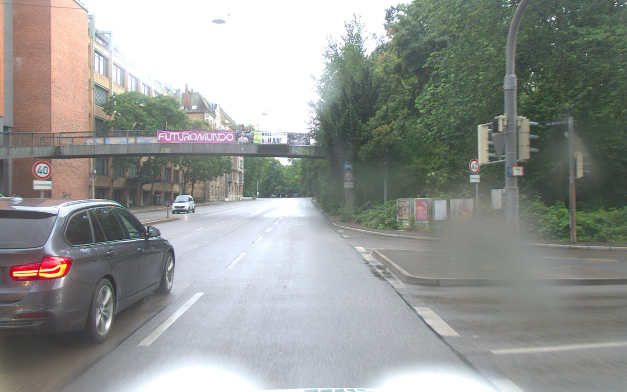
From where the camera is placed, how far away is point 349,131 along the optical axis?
30803mm

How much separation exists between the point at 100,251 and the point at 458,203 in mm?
19070

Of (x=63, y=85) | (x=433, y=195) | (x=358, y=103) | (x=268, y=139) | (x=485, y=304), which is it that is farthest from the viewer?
(x=63, y=85)

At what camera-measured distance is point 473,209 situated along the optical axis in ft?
72.7

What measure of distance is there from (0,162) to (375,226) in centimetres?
2913

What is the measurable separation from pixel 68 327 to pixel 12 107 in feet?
154

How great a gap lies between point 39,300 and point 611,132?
26919 mm

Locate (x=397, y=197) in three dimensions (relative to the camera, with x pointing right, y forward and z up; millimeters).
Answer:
(4414, 29579, -237)

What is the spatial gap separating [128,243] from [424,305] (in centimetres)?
413

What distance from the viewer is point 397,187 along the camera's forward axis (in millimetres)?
28883

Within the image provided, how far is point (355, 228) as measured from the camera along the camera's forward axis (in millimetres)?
25278

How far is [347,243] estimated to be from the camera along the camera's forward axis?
57.5 ft

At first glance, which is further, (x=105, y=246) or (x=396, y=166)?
(x=396, y=166)

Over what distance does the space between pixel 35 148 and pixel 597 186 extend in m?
36.2

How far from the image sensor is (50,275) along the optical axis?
14.7 feet

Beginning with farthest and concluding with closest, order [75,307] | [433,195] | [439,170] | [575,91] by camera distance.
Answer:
1. [439,170]
2. [433,195]
3. [575,91]
4. [75,307]

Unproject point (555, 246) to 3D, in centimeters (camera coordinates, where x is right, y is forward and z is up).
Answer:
(828, 1844, -180)

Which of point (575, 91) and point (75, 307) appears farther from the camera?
point (575, 91)

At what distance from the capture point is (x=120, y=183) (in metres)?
72.9

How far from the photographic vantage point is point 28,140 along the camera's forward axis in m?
44.7

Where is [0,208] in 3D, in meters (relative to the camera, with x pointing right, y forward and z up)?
(-2.56, 4.25, -0.12)

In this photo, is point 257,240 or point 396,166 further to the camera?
point 396,166

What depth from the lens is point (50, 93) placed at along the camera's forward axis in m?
44.7
